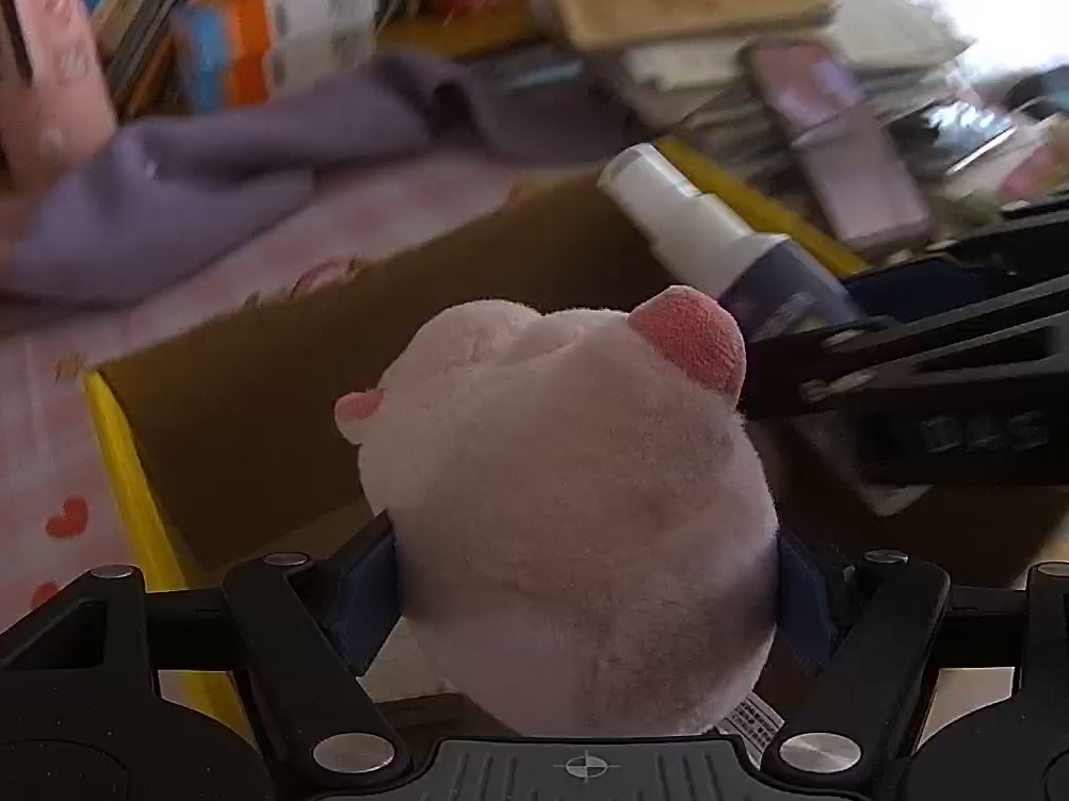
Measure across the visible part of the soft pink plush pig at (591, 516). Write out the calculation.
Actual span ≈ 5.8 cm
Endpoints: (398, 554), (766, 483)
Span in the image = √((766 − 398)² + (554 − 483)²) = 375 px
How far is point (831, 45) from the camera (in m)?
0.503
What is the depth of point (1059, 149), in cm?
45.1
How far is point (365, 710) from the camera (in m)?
0.066
